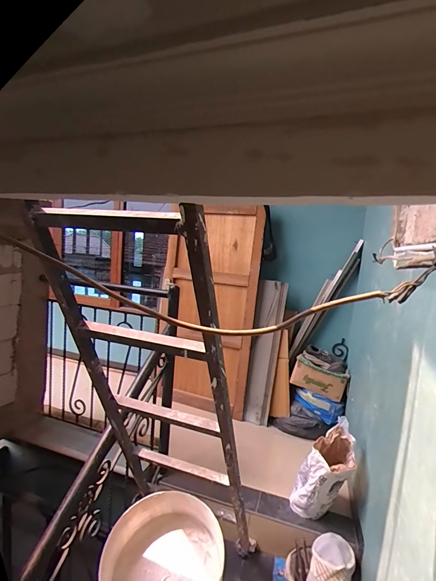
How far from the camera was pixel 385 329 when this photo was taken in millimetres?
1409

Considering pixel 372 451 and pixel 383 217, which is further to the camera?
pixel 383 217

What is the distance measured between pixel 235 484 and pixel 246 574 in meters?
0.746

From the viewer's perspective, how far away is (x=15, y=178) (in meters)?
0.537

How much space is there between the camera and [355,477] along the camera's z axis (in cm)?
158.9

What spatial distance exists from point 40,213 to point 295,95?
660 millimetres

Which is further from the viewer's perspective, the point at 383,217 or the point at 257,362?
the point at 257,362

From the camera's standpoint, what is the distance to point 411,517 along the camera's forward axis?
0.873 meters

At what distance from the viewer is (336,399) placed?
222.6 centimetres

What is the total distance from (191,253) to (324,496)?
1489 millimetres

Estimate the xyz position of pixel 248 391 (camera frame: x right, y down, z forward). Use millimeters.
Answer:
(244, 822, 2479)

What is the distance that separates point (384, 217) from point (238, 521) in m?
2.083

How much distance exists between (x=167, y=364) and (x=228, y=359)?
926mm

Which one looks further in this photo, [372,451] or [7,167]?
[372,451]

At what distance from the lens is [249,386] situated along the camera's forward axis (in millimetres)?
2477

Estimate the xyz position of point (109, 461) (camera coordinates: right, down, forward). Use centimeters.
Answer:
(-46.5, 73.7, 131.0)

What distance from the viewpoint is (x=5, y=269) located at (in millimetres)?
1808

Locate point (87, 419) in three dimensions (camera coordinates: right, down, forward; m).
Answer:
(-0.891, 0.883, 2.080)

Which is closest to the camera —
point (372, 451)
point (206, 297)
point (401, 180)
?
point (401, 180)

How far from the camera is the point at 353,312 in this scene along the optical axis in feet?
7.946

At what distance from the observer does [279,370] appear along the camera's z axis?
2464mm

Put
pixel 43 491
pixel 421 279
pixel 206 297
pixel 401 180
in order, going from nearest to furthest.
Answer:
pixel 401 180 → pixel 421 279 → pixel 206 297 → pixel 43 491

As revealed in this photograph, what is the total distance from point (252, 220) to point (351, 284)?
944mm
